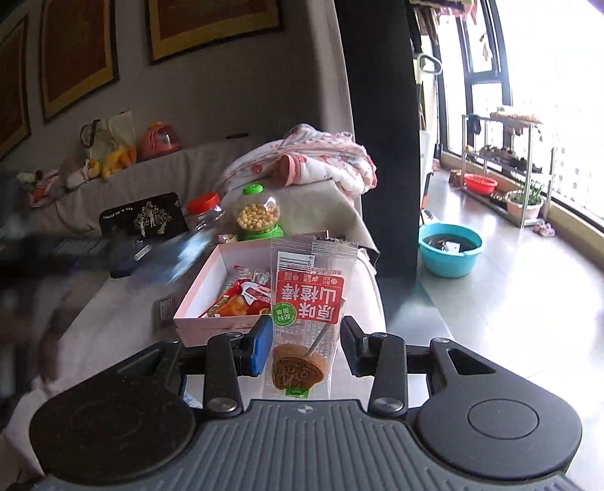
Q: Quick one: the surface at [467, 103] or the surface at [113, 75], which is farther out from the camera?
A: The surface at [467, 103].
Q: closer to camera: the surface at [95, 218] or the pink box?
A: The pink box.
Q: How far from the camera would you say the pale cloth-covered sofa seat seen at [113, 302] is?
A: 19.5 in.
